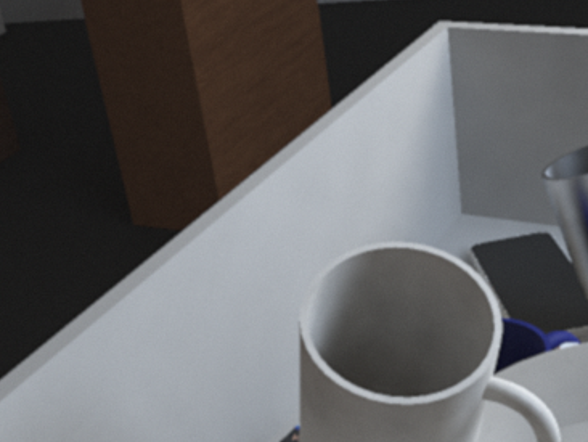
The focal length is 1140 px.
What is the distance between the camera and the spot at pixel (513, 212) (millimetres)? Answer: 947
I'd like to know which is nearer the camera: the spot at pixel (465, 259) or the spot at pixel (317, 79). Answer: spot at pixel (465, 259)
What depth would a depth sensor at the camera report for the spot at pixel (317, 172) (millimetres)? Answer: 745
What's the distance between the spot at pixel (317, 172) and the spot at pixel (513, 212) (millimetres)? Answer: 265
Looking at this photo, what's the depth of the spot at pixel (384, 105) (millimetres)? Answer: 819
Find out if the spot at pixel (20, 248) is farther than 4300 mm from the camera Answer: no
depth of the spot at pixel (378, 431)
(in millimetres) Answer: 449
